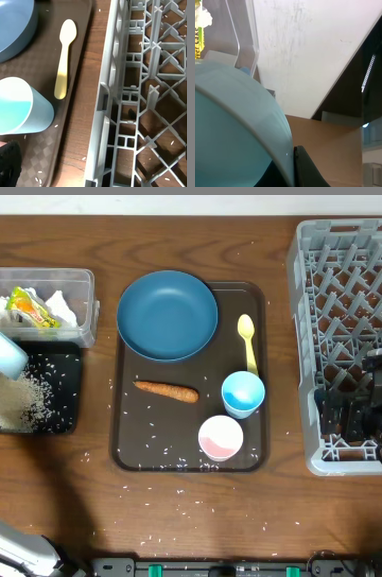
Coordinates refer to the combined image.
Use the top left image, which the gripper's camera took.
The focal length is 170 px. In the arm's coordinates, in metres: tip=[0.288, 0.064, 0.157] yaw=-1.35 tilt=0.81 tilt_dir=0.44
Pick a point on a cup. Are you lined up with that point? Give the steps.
Cup: at (14, 112)
Spot straight below the gripper: (125, 154)
Gap right in the image ≈ -0.165 m
Gap up in the image ≈ 0.061 m
Image right, in the arm's axes = (cos(yaw), sin(yaw)) = (cos(-1.35), sin(-1.35)) = (0.219, -0.976)
Image up, in the arm's axes = (-sin(yaw), cos(yaw)) = (0.976, 0.219)
Move = gap right × image right + gap up × image up = -0.165 × (0.219, -0.976) + 0.061 × (0.976, 0.219) = (0.023, 0.174) m
Goal = tip + move = (0.288, 0.064) + (0.023, 0.174) = (0.311, 0.238) m
Length of the move = √(0.023² + 0.174²) = 0.176 m
Lined up (within 0.02 m)? 0.176 ≥ 0.02, so no
